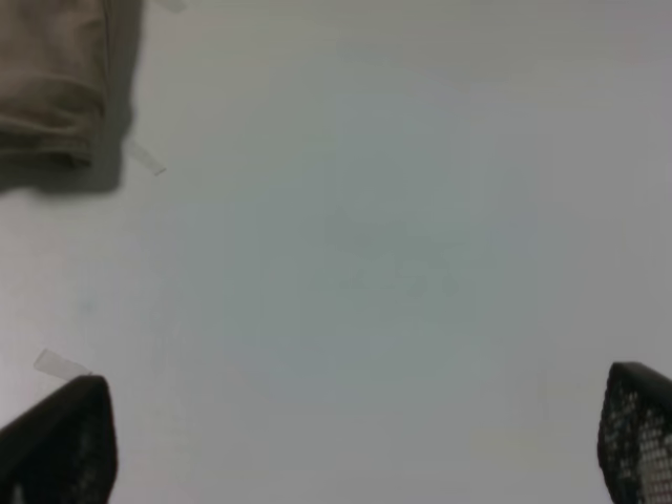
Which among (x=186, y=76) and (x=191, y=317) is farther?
(x=186, y=76)

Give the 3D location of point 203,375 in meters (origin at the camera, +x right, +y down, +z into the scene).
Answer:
(-0.073, 0.066, 0.346)

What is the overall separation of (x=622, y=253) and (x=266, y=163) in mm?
236

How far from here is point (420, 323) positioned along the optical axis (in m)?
0.374

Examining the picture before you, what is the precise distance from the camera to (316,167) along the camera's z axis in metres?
0.418

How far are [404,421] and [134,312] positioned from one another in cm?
16.0

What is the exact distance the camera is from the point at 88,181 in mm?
394

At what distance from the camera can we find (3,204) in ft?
1.246

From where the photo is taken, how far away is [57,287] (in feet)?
1.181

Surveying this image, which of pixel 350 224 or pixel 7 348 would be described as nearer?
pixel 7 348

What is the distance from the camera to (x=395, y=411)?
34.8 cm

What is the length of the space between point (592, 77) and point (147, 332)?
0.367 meters

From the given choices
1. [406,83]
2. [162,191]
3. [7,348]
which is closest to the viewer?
[7,348]

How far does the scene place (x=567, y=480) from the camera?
34.3 cm

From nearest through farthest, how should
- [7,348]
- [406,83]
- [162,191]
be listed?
[7,348] → [162,191] → [406,83]

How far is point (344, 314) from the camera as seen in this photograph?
371 mm

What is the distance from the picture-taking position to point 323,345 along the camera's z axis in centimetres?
36.1

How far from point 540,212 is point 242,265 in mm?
196

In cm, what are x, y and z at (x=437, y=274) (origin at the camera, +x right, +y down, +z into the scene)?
(6.0, 1.4, 39.0)

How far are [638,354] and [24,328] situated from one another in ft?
1.142

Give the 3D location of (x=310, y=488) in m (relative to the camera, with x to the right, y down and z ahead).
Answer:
(-0.014, 0.119, 0.325)

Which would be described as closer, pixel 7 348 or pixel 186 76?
pixel 7 348

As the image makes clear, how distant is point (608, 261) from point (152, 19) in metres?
0.353
